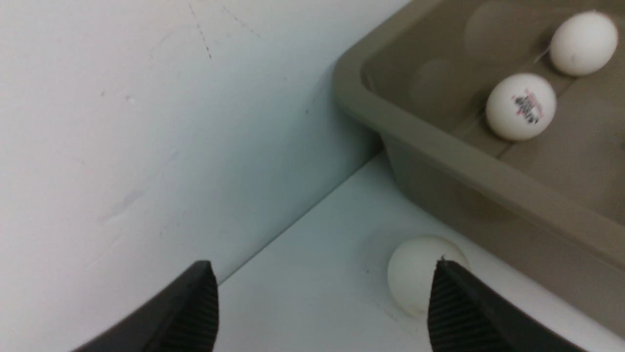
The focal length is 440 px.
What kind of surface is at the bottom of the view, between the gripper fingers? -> A plain, pale, flat surface.
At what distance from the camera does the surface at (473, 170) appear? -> About 18.3 cm
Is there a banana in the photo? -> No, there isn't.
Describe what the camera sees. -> A grey-brown open container holding white balls sits on a pale surface, with another white ball lying outside it. A pale, scuffed wall or panel fills the upper left. Two dark gripper fingers show at the bottom edge.
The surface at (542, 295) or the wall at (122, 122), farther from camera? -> The surface at (542, 295)
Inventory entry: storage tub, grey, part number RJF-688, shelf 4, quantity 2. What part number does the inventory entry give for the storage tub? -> The part number is RJF-688.
